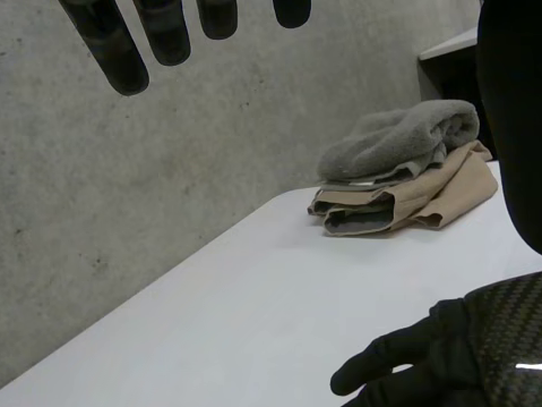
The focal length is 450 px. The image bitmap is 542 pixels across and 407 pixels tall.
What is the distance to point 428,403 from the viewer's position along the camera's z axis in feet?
0.626

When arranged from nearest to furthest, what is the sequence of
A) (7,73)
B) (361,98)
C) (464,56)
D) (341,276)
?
(341,276)
(7,73)
(361,98)
(464,56)

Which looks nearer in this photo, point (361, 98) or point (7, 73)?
point (7, 73)

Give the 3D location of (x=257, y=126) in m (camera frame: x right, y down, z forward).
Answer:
(-0.029, -0.169, 0.975)

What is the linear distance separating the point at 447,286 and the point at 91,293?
51.0cm

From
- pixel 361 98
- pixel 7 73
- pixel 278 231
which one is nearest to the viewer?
pixel 7 73

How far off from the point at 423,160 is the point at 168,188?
0.441 meters

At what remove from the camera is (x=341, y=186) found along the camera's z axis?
0.666m

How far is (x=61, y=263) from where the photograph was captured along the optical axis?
0.654 metres

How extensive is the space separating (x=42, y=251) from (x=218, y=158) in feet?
1.188

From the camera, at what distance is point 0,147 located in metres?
0.606

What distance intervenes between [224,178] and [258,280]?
13.31 inches

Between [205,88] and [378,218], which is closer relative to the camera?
[378,218]

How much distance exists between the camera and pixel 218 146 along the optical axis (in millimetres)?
887

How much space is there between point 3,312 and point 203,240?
33.4cm

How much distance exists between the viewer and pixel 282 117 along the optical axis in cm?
104.0

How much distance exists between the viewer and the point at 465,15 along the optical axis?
2.172m

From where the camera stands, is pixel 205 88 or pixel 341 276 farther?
pixel 205 88

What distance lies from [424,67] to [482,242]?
1.422 m

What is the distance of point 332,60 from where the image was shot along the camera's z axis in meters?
1.217

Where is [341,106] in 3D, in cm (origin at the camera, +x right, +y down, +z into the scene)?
(19.8, -27.4, 123.4)

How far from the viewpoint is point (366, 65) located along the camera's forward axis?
4.458 ft

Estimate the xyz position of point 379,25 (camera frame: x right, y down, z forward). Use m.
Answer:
(0.363, -0.594, 1.445)
